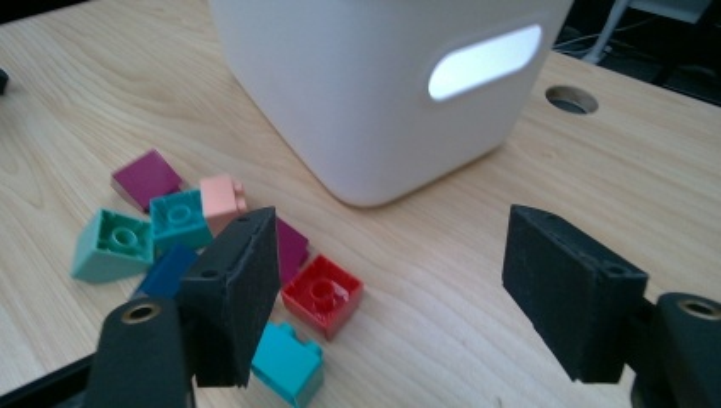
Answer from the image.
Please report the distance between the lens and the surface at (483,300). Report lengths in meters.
about 0.217 m
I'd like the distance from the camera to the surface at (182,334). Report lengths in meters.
about 0.061 m
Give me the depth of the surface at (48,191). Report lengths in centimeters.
about 26.1 cm
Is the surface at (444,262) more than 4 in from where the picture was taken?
yes
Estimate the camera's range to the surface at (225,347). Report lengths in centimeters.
about 6.9 cm
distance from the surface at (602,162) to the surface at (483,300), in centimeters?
about 17.7 cm
